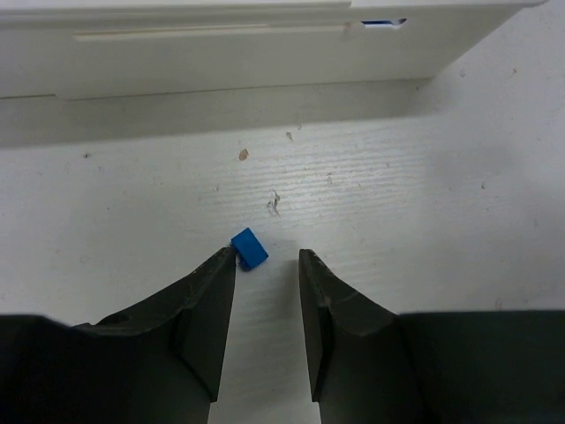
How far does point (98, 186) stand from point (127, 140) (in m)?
0.03

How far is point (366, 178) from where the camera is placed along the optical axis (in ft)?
0.56

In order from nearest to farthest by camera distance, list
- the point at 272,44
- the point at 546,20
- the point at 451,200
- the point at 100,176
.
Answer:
the point at 272,44 < the point at 100,176 < the point at 451,200 < the point at 546,20

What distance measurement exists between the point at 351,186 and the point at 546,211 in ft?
0.35

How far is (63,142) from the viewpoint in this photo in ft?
0.50

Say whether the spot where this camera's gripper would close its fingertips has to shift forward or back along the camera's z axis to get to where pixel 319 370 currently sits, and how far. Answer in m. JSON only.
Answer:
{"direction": "back", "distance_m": 0.065}

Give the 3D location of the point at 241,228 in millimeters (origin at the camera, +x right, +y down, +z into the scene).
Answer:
(-20, 5, 158)

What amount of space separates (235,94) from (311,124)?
4.0 cm

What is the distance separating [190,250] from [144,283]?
0.94 inches

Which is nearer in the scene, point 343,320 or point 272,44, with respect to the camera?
point 343,320

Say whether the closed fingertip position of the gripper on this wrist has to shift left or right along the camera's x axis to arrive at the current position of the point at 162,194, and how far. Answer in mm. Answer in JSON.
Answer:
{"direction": "left", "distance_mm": 49}

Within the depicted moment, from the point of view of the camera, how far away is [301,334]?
15.4 cm

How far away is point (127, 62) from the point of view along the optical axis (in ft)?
0.43

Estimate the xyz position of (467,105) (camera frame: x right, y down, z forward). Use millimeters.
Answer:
(99, -60, 185)

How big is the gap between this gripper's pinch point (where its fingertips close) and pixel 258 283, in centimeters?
1.5

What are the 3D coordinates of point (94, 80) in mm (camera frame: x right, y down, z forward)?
(-78, -56, 141)

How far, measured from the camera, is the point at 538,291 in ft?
0.57

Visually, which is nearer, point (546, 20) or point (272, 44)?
point (272, 44)

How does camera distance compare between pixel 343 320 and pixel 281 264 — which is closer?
pixel 343 320

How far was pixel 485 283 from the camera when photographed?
170mm

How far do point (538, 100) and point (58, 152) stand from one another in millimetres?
249

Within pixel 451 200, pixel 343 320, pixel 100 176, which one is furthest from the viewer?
pixel 451 200

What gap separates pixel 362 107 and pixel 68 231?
0.490ft

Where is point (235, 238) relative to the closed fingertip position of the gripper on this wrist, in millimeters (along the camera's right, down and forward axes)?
(-16, -7, 1)

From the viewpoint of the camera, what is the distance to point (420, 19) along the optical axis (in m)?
0.13

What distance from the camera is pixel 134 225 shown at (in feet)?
0.50

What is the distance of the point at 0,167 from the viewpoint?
0.15m
